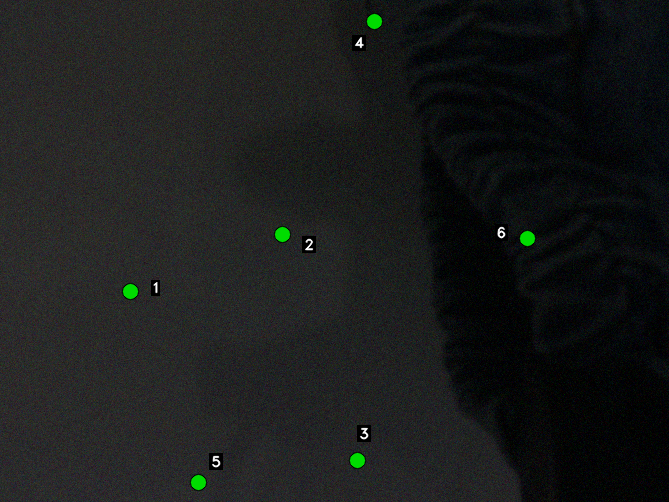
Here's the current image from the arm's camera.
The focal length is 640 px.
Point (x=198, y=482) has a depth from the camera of 21.8 cm.
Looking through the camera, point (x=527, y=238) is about 12.2 cm away.
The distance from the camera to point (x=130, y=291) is 21.4 cm.
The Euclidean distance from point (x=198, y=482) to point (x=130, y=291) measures 6.9 cm.
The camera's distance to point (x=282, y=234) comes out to 21.3 cm.
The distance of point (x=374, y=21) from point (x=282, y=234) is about 7.6 cm.
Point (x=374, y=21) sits 20.9 cm from the camera.
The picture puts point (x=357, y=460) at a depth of 21.7 cm.
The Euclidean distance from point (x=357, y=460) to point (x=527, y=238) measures 12.2 cm.
